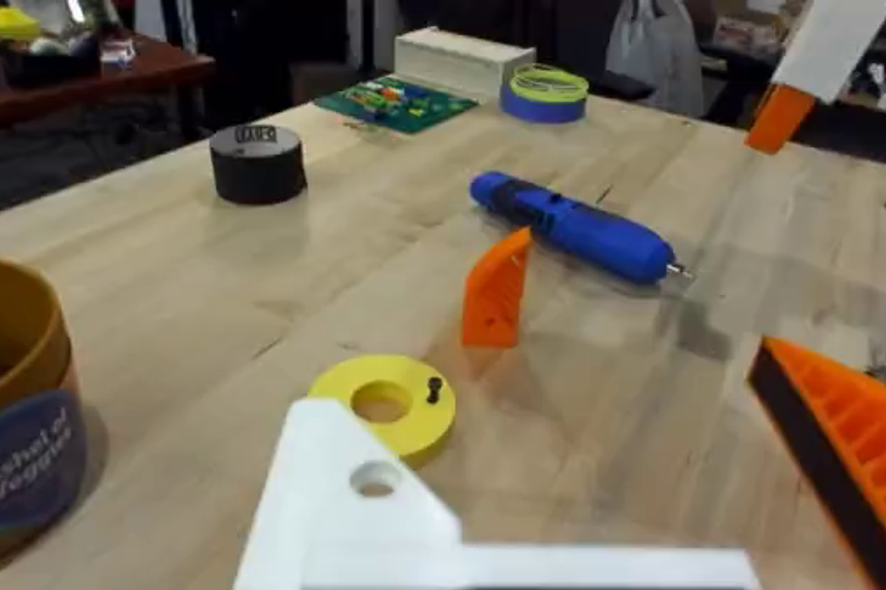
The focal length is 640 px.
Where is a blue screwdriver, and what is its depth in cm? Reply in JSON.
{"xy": [596, 236], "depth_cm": 53.8}
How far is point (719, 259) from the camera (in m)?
0.592
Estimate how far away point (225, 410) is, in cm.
39.0
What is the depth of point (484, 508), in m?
0.346
